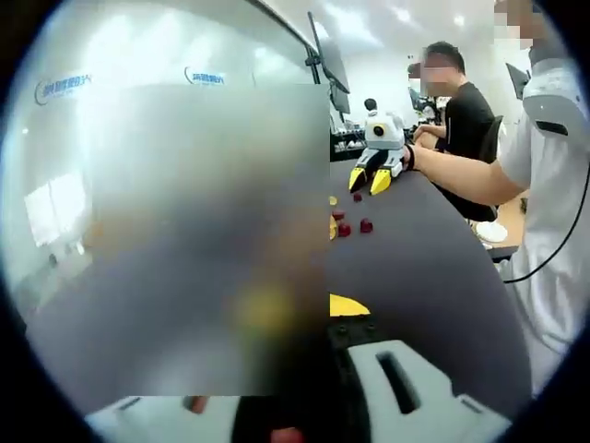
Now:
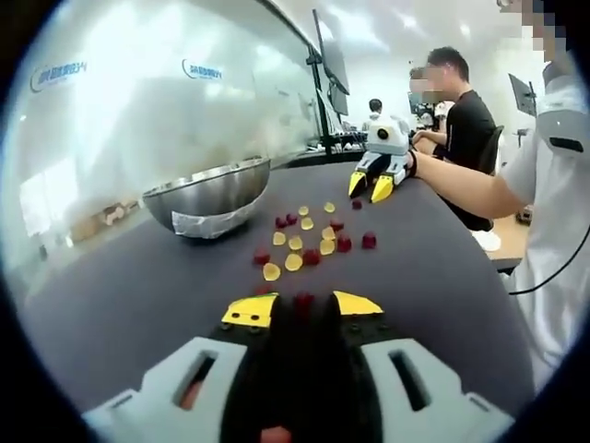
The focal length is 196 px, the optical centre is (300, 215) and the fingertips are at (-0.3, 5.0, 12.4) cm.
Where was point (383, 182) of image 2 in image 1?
[381, 175]
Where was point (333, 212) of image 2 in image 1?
[335, 205]
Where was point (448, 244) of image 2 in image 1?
[443, 233]
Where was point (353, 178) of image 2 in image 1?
[353, 174]
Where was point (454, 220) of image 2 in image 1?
[449, 208]
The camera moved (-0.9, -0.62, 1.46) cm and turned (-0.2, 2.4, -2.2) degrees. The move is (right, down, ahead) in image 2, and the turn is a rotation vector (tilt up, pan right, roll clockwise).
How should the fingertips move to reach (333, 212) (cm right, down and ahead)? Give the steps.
In image 1: (335, 205)
Lens distortion: small
With the camera's turn undone = (335, 205) rotated by (0.2, -2.4, 2.2) degrees = (327, 206)
Disparity in x = 327 - 333 = -6 px, too small to triangulate
Estimated depth ~ 28.7 cm
Right of the camera = (x - centre x) * depth / focal length = (333 - 300) * 28.7 / 196 = 4.8 cm
Down from the camera = (y - centre y) * depth / focal length = (212 - 215) * 28.7 / 196 = -0.4 cm
From the fingertips = (right, down, depth) - fingertips = (4.8, -0.4, 28.7) - (-0.3, 5.0, 12.4) = (5.1, -5.4, 16.3) cm
Is that point where the fingertips would close? no
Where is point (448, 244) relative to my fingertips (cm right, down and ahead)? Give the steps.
In image 1: (443, 233)
Lens distortion: too large to triangulate
Estimated depth ~ 15.5 cm
Right of the camera ~ 15.0 cm
Down from the camera ~ 2.9 cm
From the fingertips = (right, down, depth) - fingertips = (15.0, 2.9, 15.5) - (-0.3, 5.0, 12.4) = (15.3, -2.1, 3.1) cm
Is that point where the fingertips would close? no
